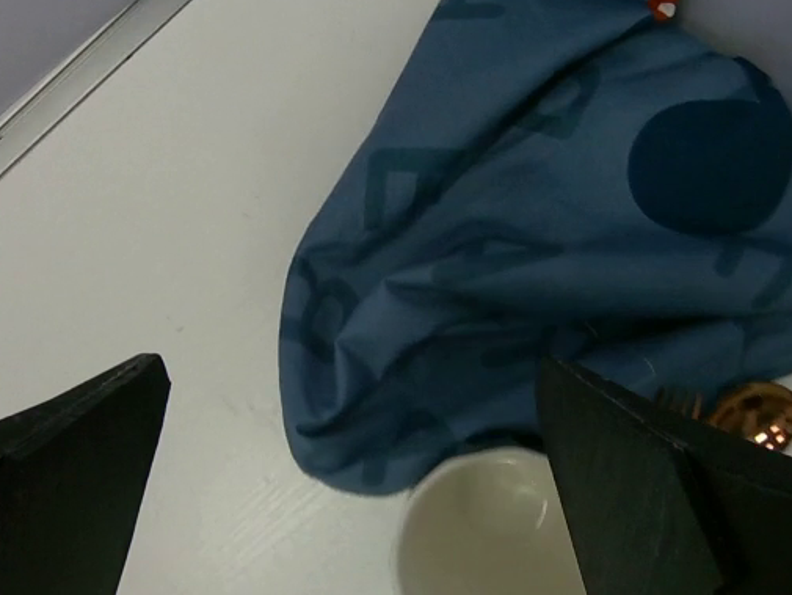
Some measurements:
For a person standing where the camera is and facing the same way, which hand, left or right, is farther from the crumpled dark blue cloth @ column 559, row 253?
Left.

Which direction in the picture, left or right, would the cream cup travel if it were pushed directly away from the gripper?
Right.

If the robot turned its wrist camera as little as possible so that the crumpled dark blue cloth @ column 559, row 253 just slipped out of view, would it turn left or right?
Left.

